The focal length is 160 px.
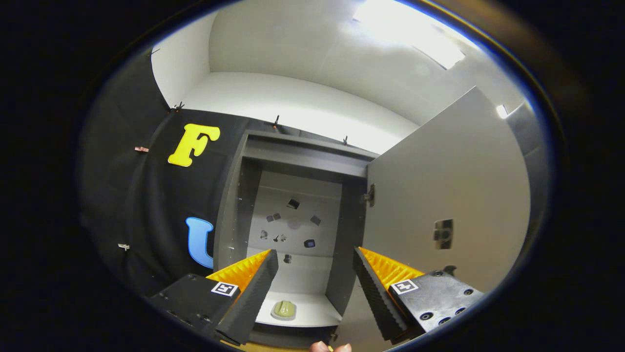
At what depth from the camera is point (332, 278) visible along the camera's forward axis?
0.501m

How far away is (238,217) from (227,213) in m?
0.094

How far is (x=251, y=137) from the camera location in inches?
14.15

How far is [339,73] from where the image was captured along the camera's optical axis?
1155 millimetres

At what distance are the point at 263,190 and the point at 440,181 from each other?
1.902 ft

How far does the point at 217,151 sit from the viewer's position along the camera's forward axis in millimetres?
657

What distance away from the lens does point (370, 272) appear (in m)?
0.093

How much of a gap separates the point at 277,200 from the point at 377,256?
53.8cm

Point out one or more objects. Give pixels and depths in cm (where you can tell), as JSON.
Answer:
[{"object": "grey cabinet", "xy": [300, 162], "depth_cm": 39.0}, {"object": "white shelf", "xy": [317, 313]}, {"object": "hinge", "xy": [369, 196], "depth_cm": 37.8}, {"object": "bright ceiling light", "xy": [410, 29]}, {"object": "small metal fitting", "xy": [444, 233]}]

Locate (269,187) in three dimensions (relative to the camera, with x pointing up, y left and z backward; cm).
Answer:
(-2.3, 19.0, -62.0)

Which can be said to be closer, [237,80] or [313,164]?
[313,164]

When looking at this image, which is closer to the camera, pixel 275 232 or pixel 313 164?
pixel 313 164

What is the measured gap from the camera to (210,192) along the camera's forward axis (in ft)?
1.919

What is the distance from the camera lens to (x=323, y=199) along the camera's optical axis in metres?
0.654

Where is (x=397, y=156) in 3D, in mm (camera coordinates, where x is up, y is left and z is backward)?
(63, -169, -302)

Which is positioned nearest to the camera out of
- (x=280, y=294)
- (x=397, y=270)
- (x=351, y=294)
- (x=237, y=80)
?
(x=397, y=270)

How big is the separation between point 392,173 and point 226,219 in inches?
14.90

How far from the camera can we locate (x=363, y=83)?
1.225 m
